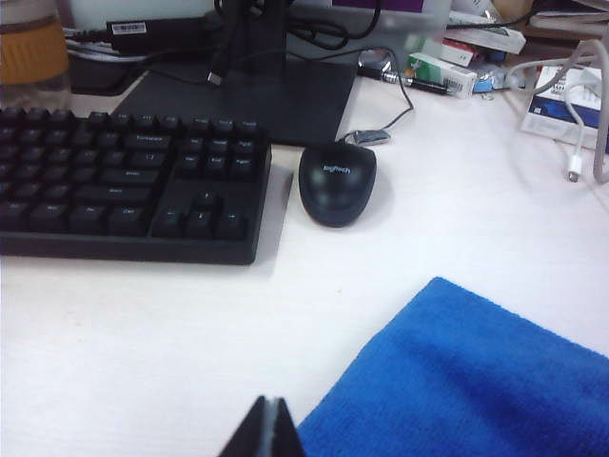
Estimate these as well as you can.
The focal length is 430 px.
Q: Were the photo printed and hung upside down on a wall, which of the rag or the mouse would be seen nearer the floor?
A: the mouse
Q: If the camera's view of one object were obstructed by the other after lining them up, which would be getting obstructed, the rag or the mouse?
A: the mouse
Q: Imagine a barrier running down the left edge of the frame. Which would be nearer to it sideways, the rag or the mouse?
A: the mouse
Q: In the camera image, which one lacks the other on its right side: the rag or the mouse?
A: the rag
